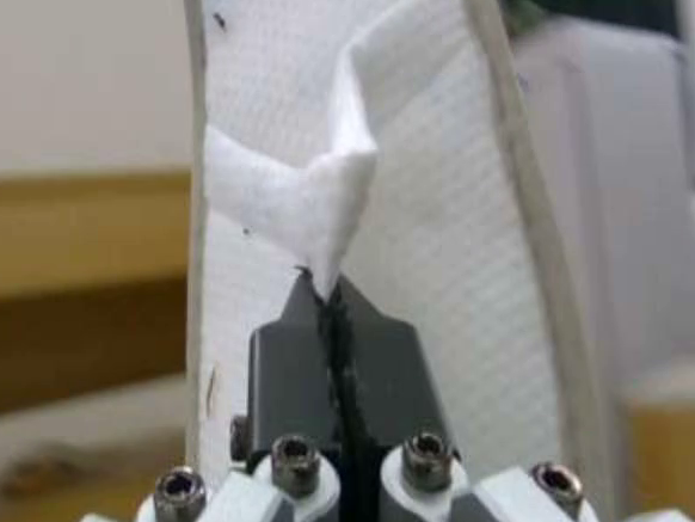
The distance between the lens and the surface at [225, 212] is 17 cm.
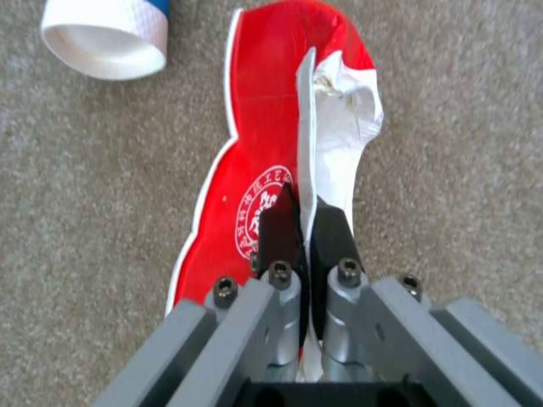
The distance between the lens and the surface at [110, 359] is 16 cm.
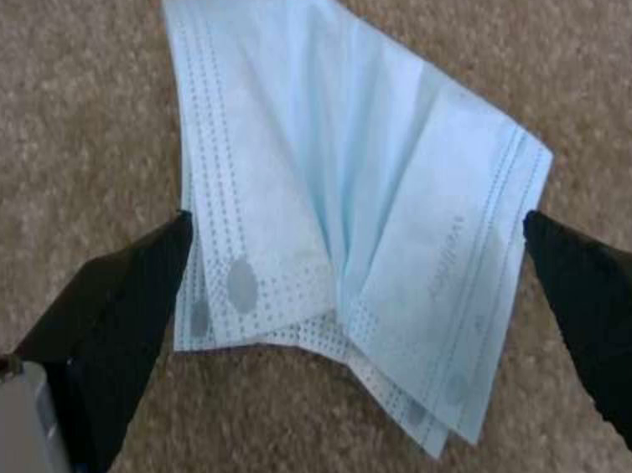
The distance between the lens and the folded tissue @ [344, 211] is 13 cm.
